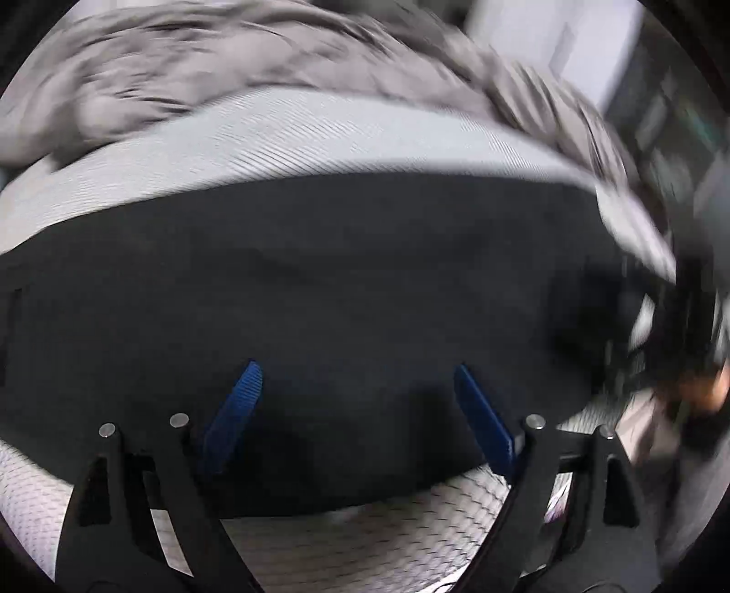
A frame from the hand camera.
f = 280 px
The estimated depth of the point at (439,105) from the camera is 451 millimetres.
The estimated depth of the point at (546,140) from the camera is 439 millimetres.
The estimated depth of the point at (483,80) from the camera is 441 millimetres.
The straight-line distance between the point at (204,215) and the point at (546,140) is 654 millimetres.
In camera coordinates, the point at (478,116) has a depth of 465 millimetres.
The distance from the camera to the point at (513,126) comes out to 462 millimetres.
The camera sees the point at (188,86) at a depth of 336 millimetres.
